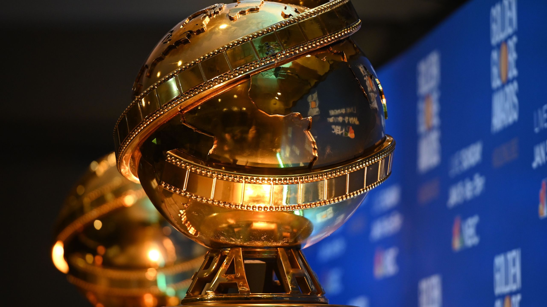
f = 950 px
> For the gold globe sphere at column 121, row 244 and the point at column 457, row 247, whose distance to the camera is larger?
The point at column 457, row 247.
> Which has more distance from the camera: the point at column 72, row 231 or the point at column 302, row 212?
The point at column 72, row 231.
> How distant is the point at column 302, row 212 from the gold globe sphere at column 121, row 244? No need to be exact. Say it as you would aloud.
Ninety-eight centimetres.
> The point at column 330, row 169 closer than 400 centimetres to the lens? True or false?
True.
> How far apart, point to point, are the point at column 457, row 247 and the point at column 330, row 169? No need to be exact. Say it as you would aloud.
One hundred sixty centimetres.
